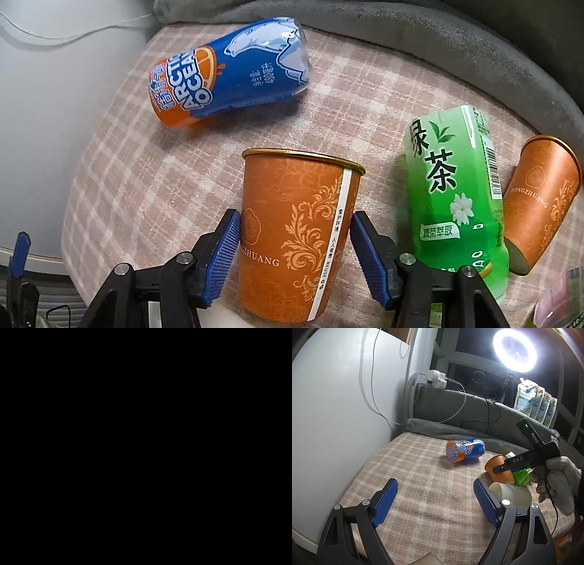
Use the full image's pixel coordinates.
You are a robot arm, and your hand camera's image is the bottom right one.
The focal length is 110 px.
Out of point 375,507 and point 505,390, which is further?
point 505,390

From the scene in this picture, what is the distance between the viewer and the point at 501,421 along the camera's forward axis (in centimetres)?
40.6

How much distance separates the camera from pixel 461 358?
33.10 inches

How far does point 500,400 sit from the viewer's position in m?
0.460

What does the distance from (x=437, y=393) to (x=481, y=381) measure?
34.50 inches

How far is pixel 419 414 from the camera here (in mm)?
475

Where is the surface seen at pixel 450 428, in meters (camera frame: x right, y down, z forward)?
(0.056, -0.081, 0.436)

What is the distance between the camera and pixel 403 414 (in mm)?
496

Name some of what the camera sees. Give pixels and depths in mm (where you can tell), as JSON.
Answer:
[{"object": "white cup", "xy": [513, 494], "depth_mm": 157}, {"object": "wall", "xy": [337, 410]}]

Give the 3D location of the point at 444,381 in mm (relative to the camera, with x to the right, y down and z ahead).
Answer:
(33, -267, 382)

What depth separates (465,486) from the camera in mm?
255

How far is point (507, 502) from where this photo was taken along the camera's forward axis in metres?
0.067

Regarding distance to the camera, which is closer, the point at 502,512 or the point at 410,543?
the point at 502,512

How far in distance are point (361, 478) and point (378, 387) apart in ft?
0.872

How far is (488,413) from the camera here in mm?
404

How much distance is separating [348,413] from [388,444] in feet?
0.596

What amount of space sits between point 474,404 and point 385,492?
432mm

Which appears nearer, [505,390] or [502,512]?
[502,512]
